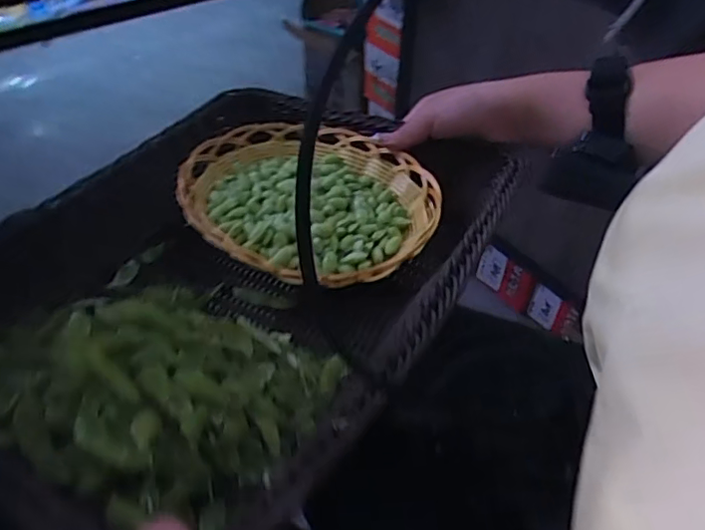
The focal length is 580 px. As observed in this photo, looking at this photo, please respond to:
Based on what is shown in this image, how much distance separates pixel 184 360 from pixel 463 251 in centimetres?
18.3

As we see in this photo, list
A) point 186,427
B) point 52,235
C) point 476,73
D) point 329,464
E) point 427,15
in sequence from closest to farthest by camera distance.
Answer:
point 329,464, point 186,427, point 52,235, point 427,15, point 476,73

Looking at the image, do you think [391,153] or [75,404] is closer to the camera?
[75,404]

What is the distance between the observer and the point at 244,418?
0.29 metres

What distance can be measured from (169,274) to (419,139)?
22.8cm

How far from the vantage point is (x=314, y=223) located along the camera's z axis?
0.43 m

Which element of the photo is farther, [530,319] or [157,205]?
[530,319]

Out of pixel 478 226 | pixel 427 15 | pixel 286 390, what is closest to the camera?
pixel 286 390

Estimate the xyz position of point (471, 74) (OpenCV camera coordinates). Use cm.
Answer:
(26.4, -42.3, 128.0)

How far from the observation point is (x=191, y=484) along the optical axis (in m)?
0.27

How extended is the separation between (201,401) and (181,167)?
0.26m

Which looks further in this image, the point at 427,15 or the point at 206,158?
the point at 427,15

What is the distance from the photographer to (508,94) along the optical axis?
44.0 cm

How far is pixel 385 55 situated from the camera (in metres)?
1.46

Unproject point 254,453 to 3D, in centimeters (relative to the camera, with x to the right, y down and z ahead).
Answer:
(-4.9, 9.5, 29.1)

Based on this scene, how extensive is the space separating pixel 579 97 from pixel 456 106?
89 millimetres

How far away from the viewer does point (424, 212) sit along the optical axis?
0.45 m

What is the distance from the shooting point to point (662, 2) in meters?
0.68

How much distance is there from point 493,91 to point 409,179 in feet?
0.30

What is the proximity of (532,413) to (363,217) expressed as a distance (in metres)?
0.19

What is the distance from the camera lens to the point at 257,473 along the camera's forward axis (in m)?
0.29

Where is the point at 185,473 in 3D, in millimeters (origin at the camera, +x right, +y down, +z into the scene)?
(-79, 98, 272)

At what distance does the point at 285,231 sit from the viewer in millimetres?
430
